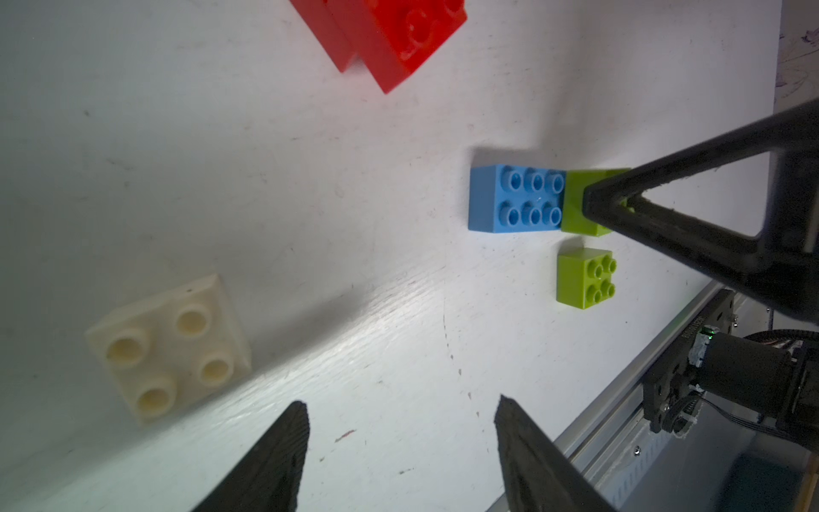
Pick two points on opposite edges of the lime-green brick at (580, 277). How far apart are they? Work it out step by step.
Physical size ≈ 3.6 cm
Opposite edges: (557, 277), (611, 279)
Size in the image = sqrt((611 - 557)^2 + (279 - 277)^2) = 54 px
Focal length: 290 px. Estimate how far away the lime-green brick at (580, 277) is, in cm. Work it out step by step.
Distance from the camera = focal length * physical size / size in the image = 290 * 3.6 / 54 = 19.3 cm
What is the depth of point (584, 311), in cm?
22.2
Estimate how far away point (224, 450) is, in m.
0.114
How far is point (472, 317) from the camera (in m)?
0.166
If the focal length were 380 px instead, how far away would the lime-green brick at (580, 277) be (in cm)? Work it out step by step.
Distance from the camera = focal length * physical size / size in the image = 380 * 3.6 / 54 = 25.3 cm
